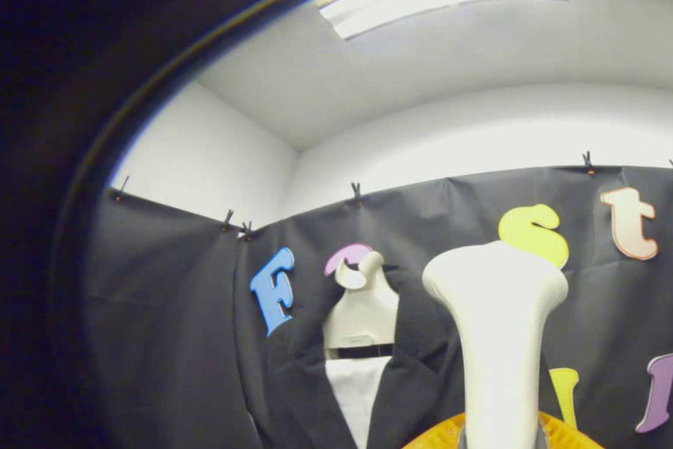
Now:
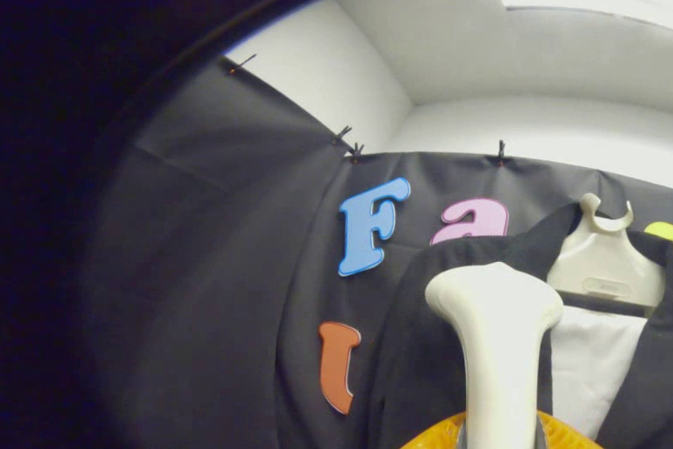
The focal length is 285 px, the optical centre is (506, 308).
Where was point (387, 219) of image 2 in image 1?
[285, 289]
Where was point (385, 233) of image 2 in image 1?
[287, 302]
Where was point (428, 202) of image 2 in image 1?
[311, 262]
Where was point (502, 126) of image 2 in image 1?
[366, 156]
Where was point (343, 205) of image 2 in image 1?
[252, 285]
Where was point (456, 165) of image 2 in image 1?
[323, 219]
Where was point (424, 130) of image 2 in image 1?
[307, 180]
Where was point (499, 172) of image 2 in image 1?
[360, 214]
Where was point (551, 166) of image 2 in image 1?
[402, 191]
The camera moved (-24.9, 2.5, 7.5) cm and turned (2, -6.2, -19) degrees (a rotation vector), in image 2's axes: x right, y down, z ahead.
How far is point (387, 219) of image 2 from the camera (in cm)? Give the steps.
Match in image 1: (285, 289)
Lens distortion: too large to triangulate
Estimated depth: about 75.5 cm
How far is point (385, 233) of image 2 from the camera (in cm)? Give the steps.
Match in image 1: (287, 302)
Lens distortion: too large to triangulate
Estimated depth: about 74.6 cm
